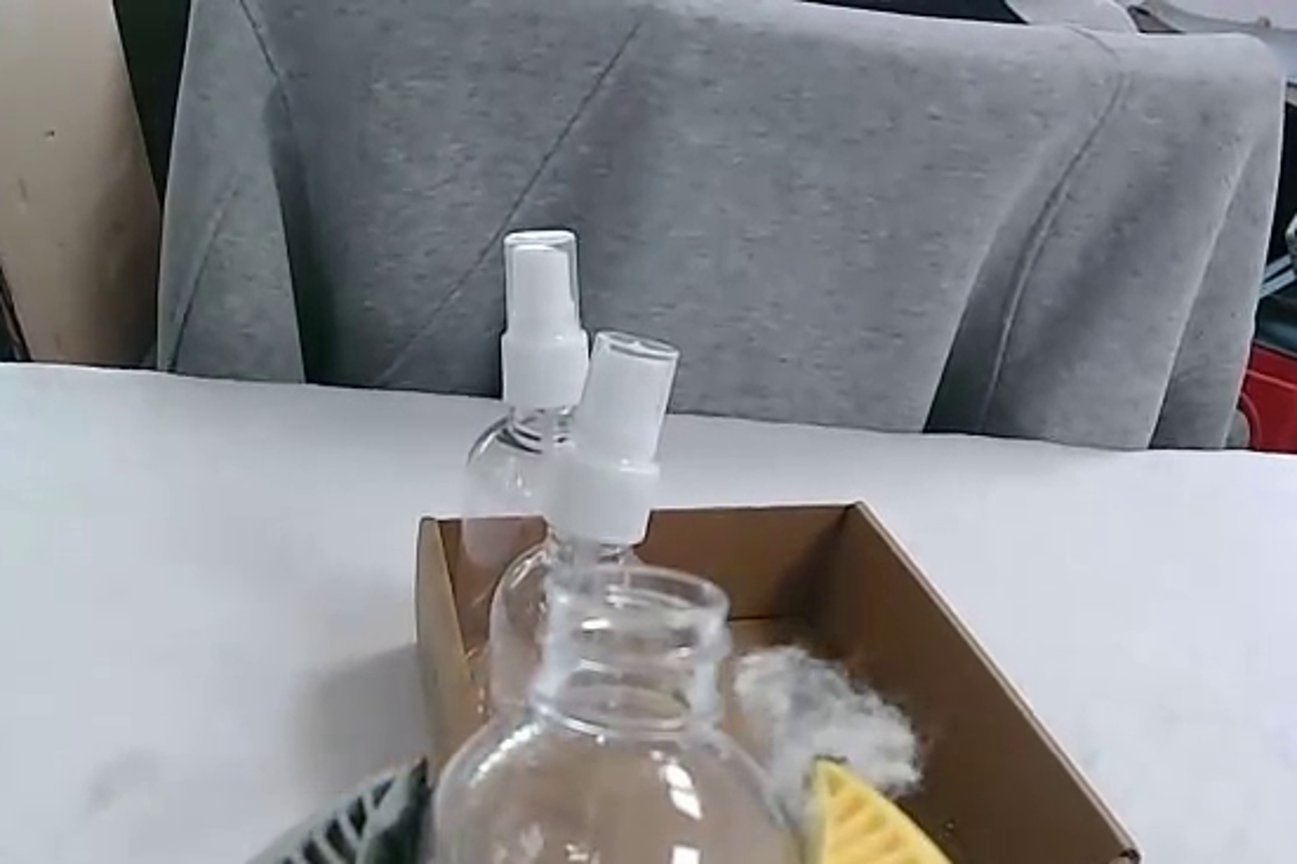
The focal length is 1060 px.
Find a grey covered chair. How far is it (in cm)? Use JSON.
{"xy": [735, 213], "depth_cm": 44.4}
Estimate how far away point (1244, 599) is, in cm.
43.9
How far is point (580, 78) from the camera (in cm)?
42.1
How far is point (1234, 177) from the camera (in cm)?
47.5
